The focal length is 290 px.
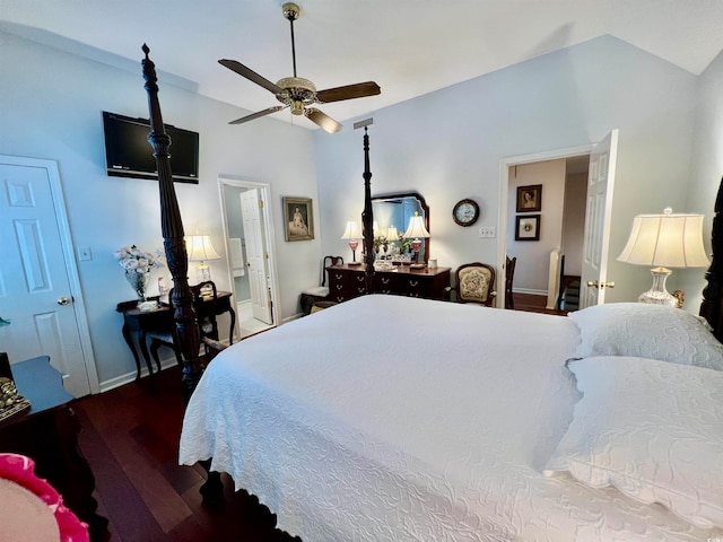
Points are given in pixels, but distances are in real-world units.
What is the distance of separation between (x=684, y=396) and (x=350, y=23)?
2.72 meters

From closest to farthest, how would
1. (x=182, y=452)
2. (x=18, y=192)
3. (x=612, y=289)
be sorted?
(x=182, y=452), (x=18, y=192), (x=612, y=289)

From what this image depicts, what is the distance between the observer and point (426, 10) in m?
2.06

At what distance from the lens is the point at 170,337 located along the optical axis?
8.54ft

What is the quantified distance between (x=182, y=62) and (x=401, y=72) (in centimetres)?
199

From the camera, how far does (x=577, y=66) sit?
2.62m

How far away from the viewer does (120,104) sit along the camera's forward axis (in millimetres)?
2609

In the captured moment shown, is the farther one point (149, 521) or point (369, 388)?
point (149, 521)

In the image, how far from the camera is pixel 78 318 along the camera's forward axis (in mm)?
2484

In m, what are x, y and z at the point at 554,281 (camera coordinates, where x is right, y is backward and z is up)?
(3.01, -4.61, -0.17)

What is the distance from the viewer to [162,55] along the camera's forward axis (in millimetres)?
2439

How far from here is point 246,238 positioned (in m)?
4.34

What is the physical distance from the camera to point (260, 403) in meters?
1.15

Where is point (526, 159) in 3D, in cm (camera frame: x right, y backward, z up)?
(168, -300, 113)

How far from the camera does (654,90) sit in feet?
7.73

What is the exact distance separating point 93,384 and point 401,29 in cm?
391

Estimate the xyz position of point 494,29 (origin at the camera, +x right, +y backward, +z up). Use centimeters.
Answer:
(104, -232, 189)

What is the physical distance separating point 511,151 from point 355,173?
1.99 metres

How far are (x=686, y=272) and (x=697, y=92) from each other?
135 centimetres

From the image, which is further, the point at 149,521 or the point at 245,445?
the point at 149,521

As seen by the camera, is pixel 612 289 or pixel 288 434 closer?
pixel 288 434

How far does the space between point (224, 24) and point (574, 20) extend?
261 centimetres

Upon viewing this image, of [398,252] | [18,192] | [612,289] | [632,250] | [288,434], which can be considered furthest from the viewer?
[398,252]
